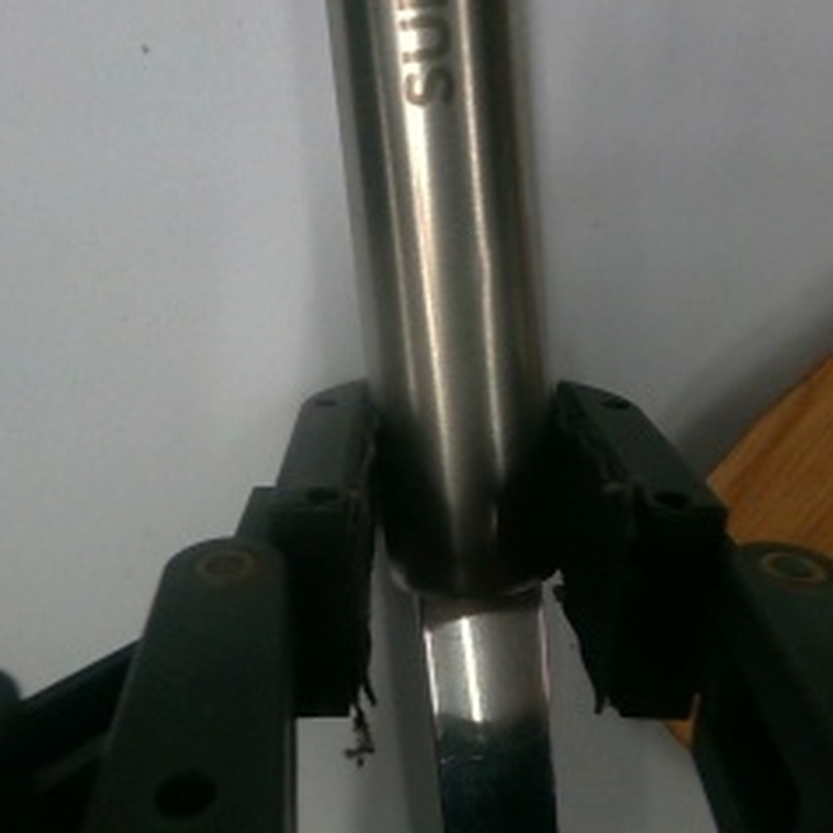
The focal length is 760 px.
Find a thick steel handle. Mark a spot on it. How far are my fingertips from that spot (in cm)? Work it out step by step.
Where the fingertips would meet: at (447, 456), depth ≈ 11.2 cm
Thick steel handle: at (428, 54), depth ≈ 8.5 cm
Ahead = object depth − fingertip depth = 8.5 − 11.2 = -2.7 cm
Right of the fingertips ≈ -0.4 cm
Down from the fingertips ≈ -4.7 cm
Distance = √(ahead² + right² + down²) = √((-2.7)² + (-0.4)² + (-4.7)²) = 5.4 cm
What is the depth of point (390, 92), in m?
0.087
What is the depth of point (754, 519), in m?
0.124
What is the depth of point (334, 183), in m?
0.136
